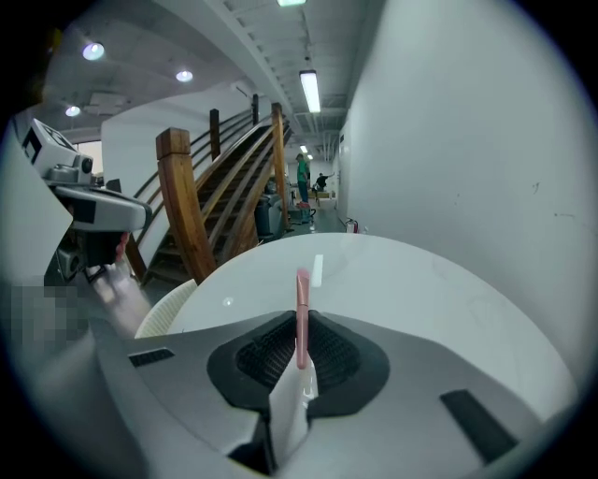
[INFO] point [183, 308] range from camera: 0.6 ft
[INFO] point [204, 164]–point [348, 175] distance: 9.4 ft
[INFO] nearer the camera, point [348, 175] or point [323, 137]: point [348, 175]
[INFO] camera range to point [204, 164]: 7.6 ft
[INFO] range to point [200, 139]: 6.8 ft
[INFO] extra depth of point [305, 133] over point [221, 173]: 4.7 ft
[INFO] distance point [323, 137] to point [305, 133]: 1.9 ft
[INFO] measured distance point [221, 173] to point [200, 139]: 3.0 ft
